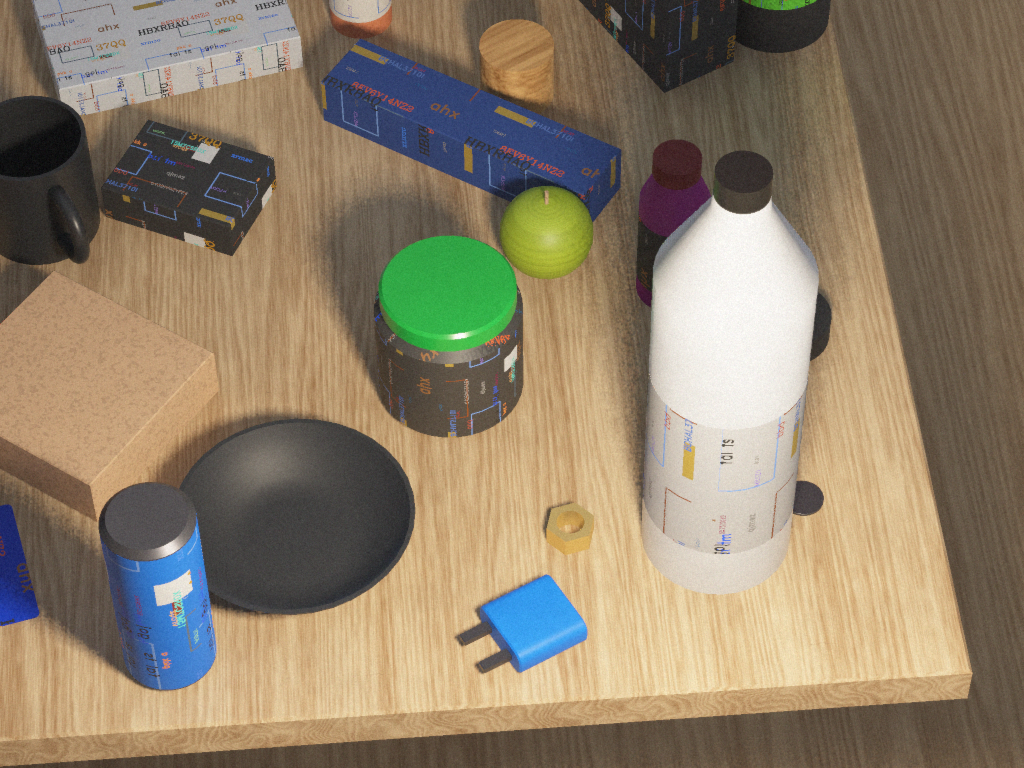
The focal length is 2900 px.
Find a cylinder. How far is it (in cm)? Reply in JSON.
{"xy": [518, 63], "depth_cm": 190.9}
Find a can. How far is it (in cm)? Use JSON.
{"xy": [158, 585], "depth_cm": 156.9}
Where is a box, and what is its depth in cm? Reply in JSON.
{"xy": [92, 392], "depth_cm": 174.4}
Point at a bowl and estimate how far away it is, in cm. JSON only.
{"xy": [299, 515], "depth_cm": 172.6}
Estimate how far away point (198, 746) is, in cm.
165.4
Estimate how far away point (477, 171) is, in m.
1.886
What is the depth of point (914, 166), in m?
2.858
